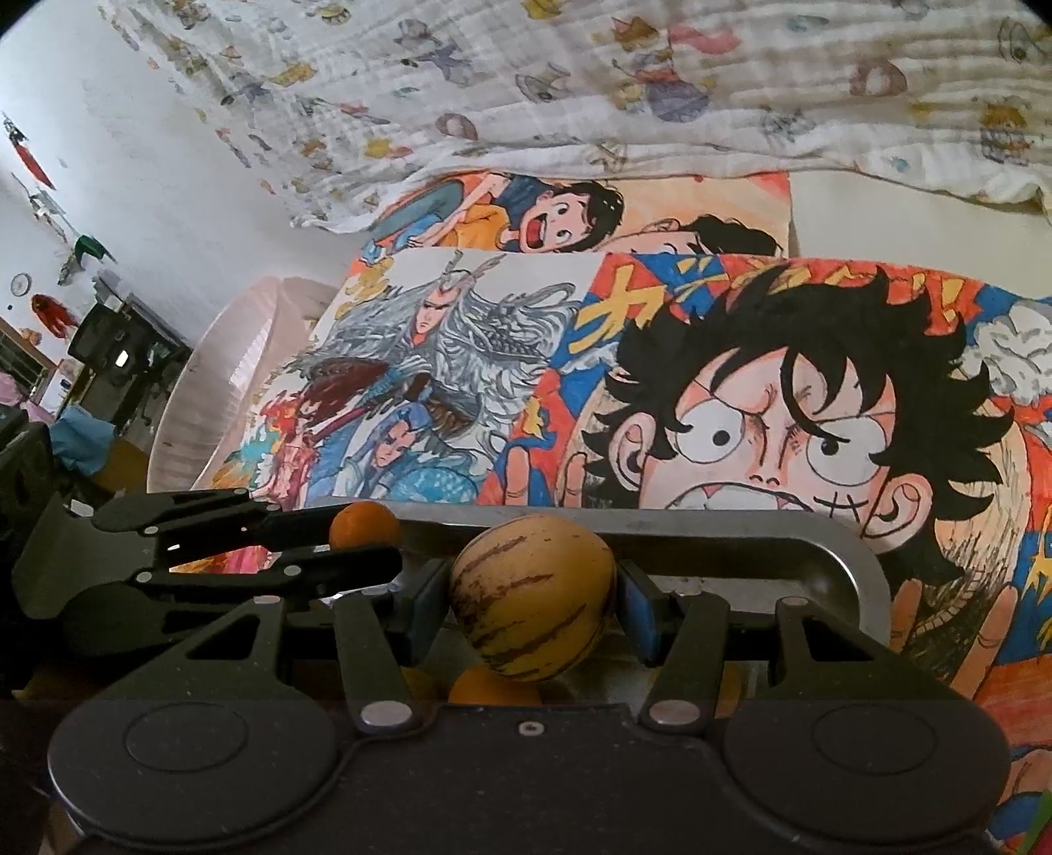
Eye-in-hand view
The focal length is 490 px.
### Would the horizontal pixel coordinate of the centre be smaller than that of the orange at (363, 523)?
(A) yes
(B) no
B

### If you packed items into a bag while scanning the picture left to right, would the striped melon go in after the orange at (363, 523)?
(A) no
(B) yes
B

